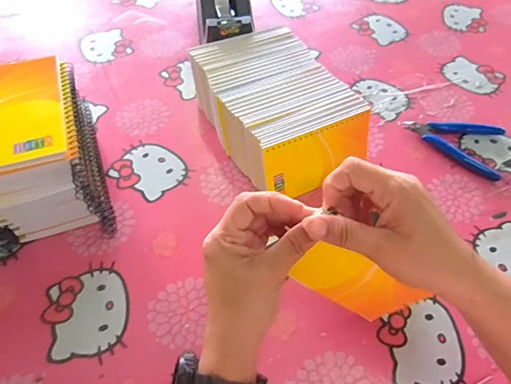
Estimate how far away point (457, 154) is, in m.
0.494
